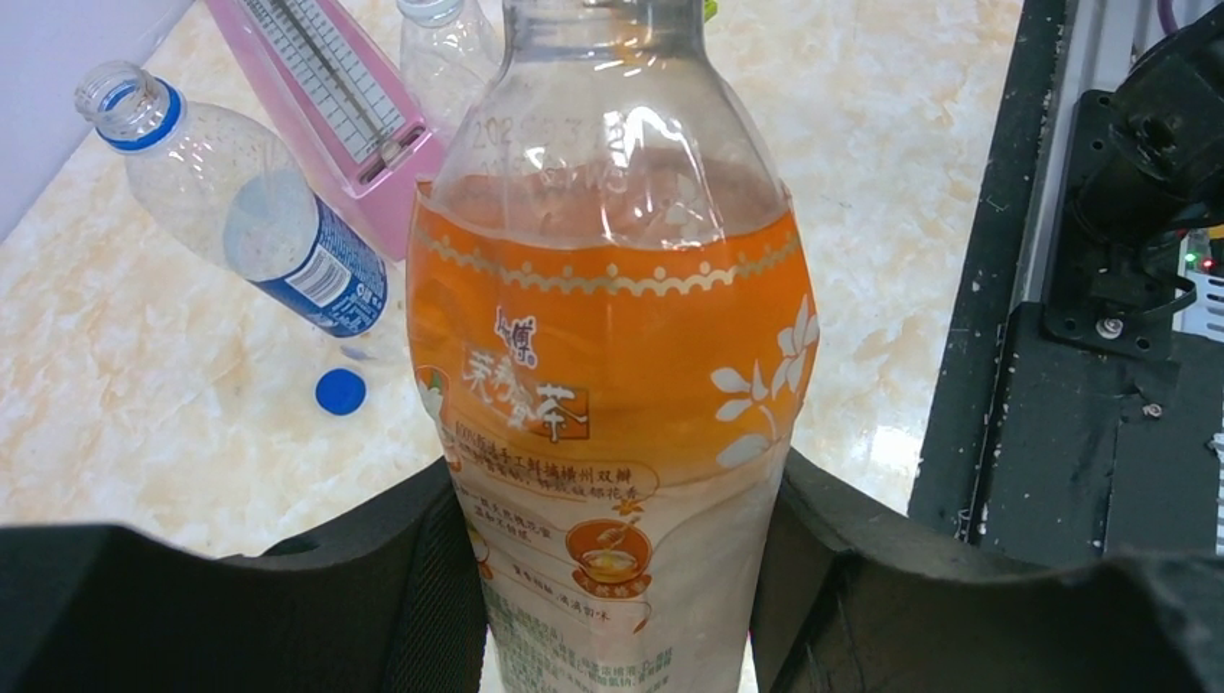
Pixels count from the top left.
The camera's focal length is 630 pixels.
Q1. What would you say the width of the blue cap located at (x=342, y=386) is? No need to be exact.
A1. 3 centimeters

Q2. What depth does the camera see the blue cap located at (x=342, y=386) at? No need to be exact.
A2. 41 centimeters

